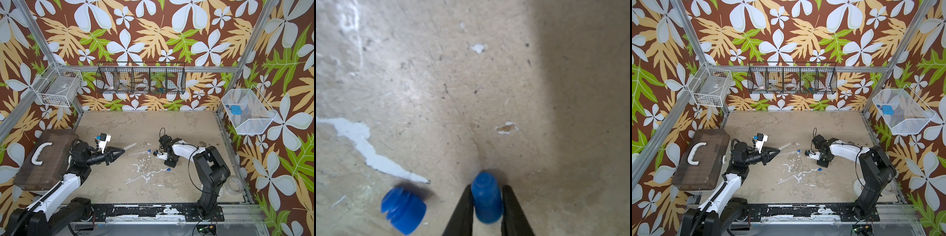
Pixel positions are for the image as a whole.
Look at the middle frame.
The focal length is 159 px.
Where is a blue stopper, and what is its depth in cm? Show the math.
Position in the image: (486, 198)
Endpoints: (473, 201), (501, 194)
Apparent span = √((501 − 473)² + (201 − 194)²) = 29 px
Actual span ≈ 1.5 cm
Depth = focal length × actual span ÷ apparent span = 159 × 1.5 ÷ 29 = 8.2 cm
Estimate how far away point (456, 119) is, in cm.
7.4
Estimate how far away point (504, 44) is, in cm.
6.2
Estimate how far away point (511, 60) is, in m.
0.07
